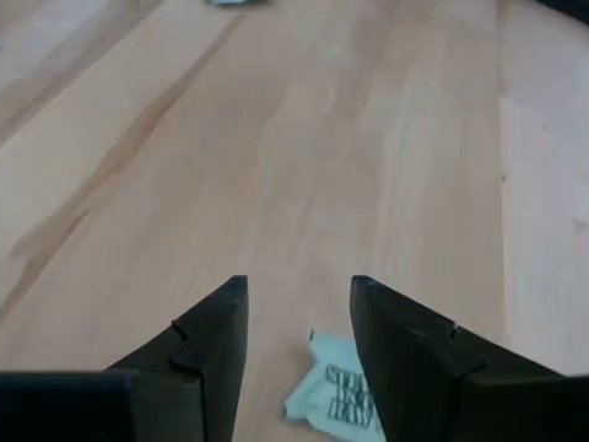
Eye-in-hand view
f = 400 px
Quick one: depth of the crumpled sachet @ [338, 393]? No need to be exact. 0.14 m
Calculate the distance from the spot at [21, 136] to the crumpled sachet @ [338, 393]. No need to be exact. 0.16 m
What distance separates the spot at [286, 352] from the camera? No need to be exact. 0.15 m
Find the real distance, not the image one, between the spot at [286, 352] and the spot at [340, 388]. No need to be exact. 0.02 m
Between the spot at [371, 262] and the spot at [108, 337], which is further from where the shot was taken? the spot at [371, 262]
